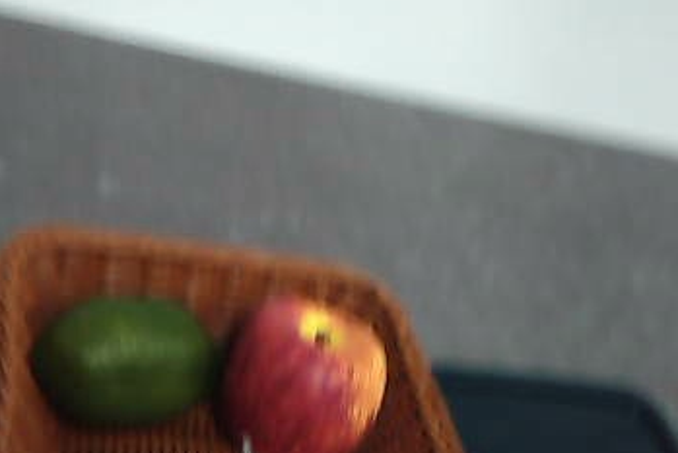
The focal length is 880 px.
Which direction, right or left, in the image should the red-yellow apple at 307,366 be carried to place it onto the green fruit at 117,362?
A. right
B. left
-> B. left
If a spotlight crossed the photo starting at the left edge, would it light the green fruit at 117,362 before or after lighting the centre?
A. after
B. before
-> B. before
